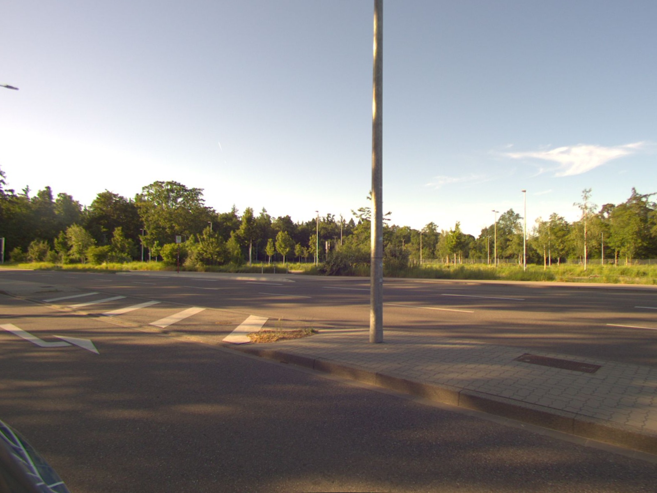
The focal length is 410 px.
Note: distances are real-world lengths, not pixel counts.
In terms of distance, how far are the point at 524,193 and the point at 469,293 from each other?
1225 inches

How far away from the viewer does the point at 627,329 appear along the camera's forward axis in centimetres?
747

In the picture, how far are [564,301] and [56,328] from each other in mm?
13382

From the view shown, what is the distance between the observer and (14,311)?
39.9 feet

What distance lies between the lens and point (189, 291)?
18641 millimetres

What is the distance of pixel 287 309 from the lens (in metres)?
11.7

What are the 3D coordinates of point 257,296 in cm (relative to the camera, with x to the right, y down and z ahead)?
(-267, 183, 1569)

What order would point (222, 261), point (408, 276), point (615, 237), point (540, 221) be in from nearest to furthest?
1. point (408, 276)
2. point (222, 261)
3. point (540, 221)
4. point (615, 237)

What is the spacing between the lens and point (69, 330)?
28.4 ft

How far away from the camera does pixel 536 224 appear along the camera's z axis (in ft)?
176

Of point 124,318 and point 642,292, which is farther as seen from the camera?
point 642,292

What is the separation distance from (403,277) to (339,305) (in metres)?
16.4

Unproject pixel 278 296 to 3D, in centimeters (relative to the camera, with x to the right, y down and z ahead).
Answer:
(-181, 179, 1512)

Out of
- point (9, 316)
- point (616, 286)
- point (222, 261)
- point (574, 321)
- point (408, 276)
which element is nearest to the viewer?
point (574, 321)

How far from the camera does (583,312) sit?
9.66 metres

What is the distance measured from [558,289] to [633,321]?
353 inches

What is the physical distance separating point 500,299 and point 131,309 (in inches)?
440

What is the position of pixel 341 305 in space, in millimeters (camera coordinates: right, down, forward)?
(410, 1702, 12275)

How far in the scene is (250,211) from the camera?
4081 centimetres

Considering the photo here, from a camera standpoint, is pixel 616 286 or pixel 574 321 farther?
pixel 616 286

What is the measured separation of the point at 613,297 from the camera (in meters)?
13.5

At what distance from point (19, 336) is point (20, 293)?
37.8ft

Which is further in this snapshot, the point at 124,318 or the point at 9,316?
the point at 9,316
